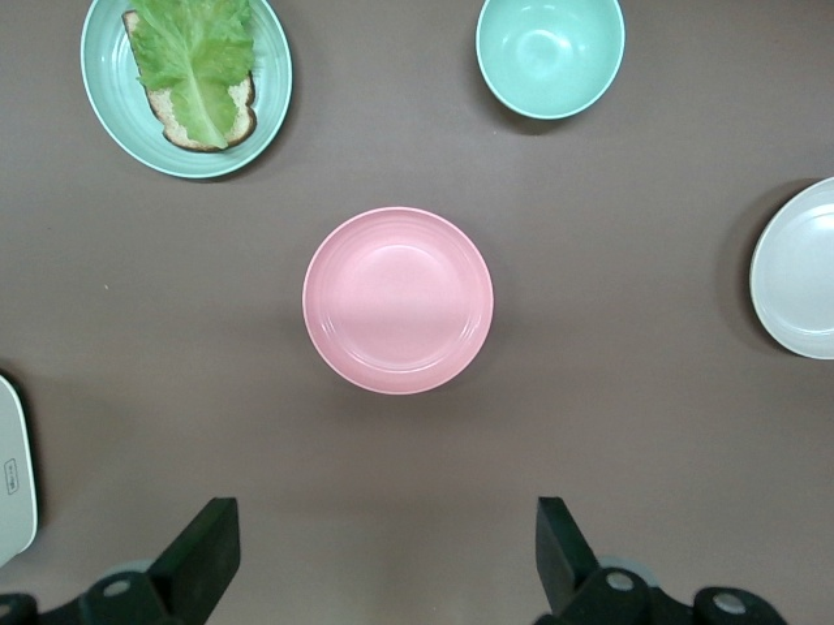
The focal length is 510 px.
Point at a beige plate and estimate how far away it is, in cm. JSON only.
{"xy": [802, 268], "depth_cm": 53.8}
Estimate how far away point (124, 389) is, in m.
0.569
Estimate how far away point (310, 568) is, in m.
0.616
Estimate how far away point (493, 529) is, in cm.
60.6
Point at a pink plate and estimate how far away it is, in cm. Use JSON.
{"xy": [399, 300], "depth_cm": 54.6}
